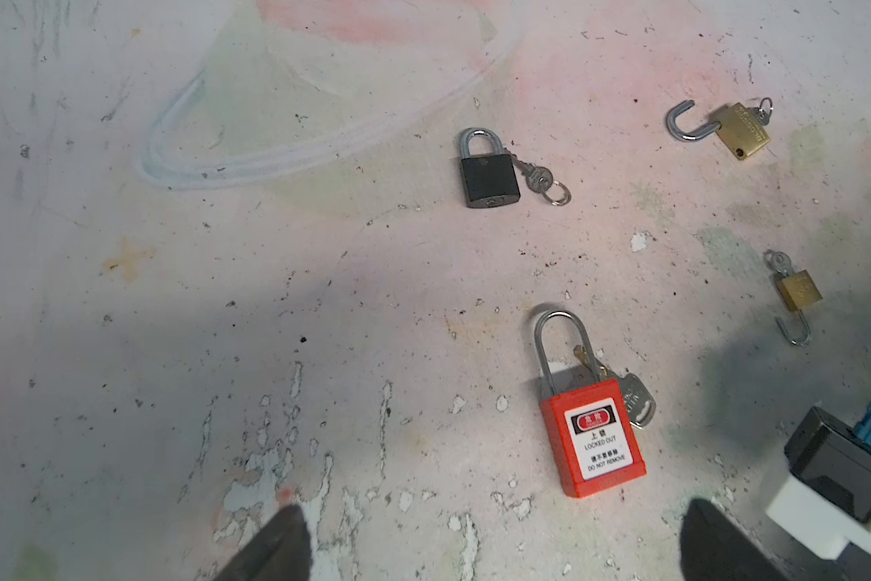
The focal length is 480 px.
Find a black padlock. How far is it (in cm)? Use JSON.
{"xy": [488, 171], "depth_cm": 29.4}
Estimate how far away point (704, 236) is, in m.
0.317
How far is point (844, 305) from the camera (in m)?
0.316
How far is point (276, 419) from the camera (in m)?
0.236
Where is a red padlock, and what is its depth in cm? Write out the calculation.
Location: (593, 443)
Edge pixels: (541, 412), (619, 387)
Size in the image = sqrt((619 - 541)^2 + (412 - 387)^2) = 82 px
True size: about 4.2 cm
Distance = focal length * true size / size in the image = 480 * 4.2 / 82 = 24.6 cm
